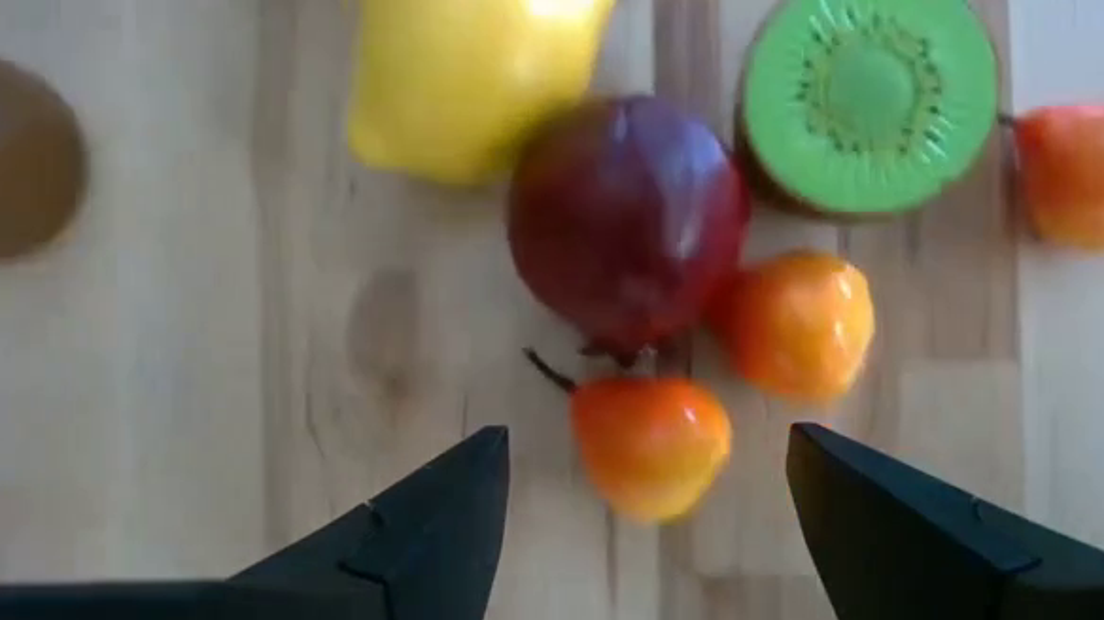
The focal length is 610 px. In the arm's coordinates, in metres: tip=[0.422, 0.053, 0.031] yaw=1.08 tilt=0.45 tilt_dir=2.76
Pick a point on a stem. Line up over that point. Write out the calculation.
Stem: at (562, 380)
Going straight down, the gripper lands at: (660, 441)
Offset right in the image ≈ -0.022 m
Offset up in the image ≈ 0.012 m
Image right, in the arm's axes = (cos(yaw), sin(yaw)) = (cos(1.08), sin(1.08)) = (0.471, 0.882)
Image up, in the arm's axes = (-sin(yaw), cos(yaw)) = (-0.882, 0.471)
Move = offset right * image right + offset up * image up = -0.022 * (0.471, 0.882) + 0.012 * (-0.882, 0.471) = (-0.021, -0.014) m
Target = tip + move = (0.422, 0.053) + (-0.021, -0.014) = (0.401, 0.039) m
Distance to move = sqrt((-0.021)^2 + (-0.014)^2) = 0.025 m
Lined up before the move (within 0.02 m)? 0.025 >= 0.02, so no
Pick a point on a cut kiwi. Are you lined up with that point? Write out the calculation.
Cut kiwi: at (868, 87)
Going straight down, the gripper lands at: (660, 441)
Offset right in the image ≈ 0.040 m
Offset up in the image ≈ 0.068 m
Image right, in the arm's axes = (cos(yaw), sin(yaw)) = (cos(1.08), sin(1.08)) = (0.471, 0.882)
Image up, in the arm's axes = (-sin(yaw), cos(yaw)) = (-0.882, 0.471)
Move = offset right * image right + offset up * image up = 0.040 * (0.471, 0.882) + 0.068 * (-0.882, 0.471) = (-0.041, 0.067) m
Target = tip + move = (0.422, 0.053) + (-0.041, 0.067) = (0.381, 0.120) m
Distance to move = sqrt((-0.041)^2 + 0.067^2) = 0.079 m
Lined up (within 0.02 m)? 0.079 >= 0.02, so no
